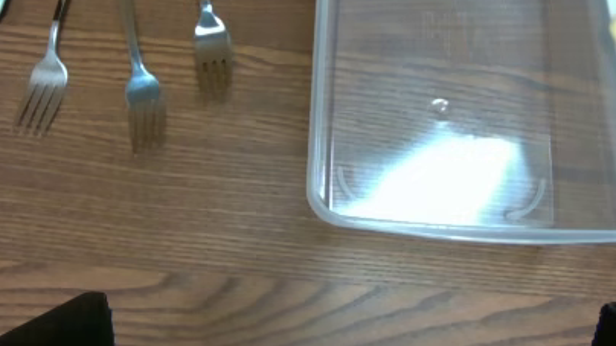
Input: How far must the jaws travel forward to reach the level of the metal fork near (212, 41)? Answer in a sentence.
Output: Along where the gripper points, the separation between its tips and the metal fork near (212, 41) is 27.7 centimetres.
Input: I'm aiming for the metal fork near (212, 41): left or right from here? Answer in a sentence.
Output: Horizontally, the metal fork near (212, 41) is offset from the gripper to the left.
